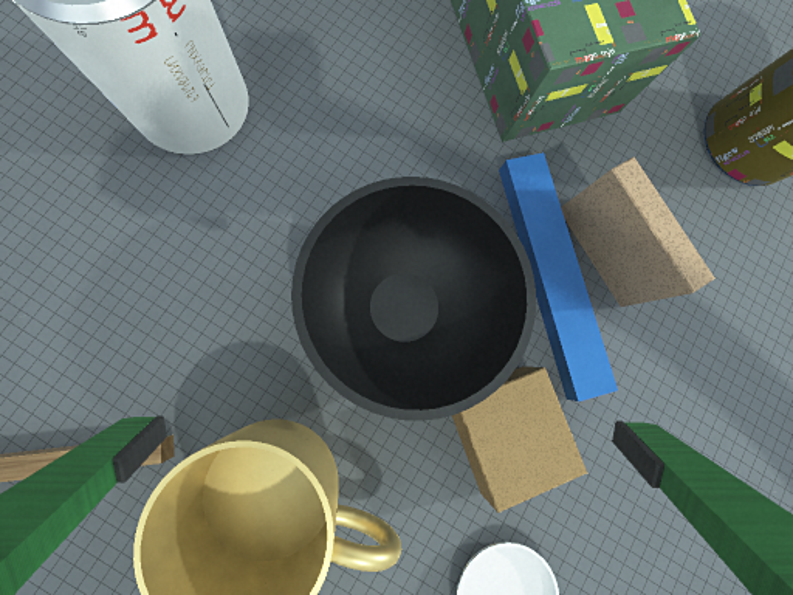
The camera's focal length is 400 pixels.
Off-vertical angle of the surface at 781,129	0 degrees
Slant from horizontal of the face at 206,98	90 degrees
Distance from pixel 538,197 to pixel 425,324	0.112 m
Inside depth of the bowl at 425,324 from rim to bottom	0.056 m
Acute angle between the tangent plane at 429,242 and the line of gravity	44 degrees
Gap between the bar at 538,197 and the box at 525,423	0.019 m
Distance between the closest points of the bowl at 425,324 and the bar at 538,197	0.037 m
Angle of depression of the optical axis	80 degrees
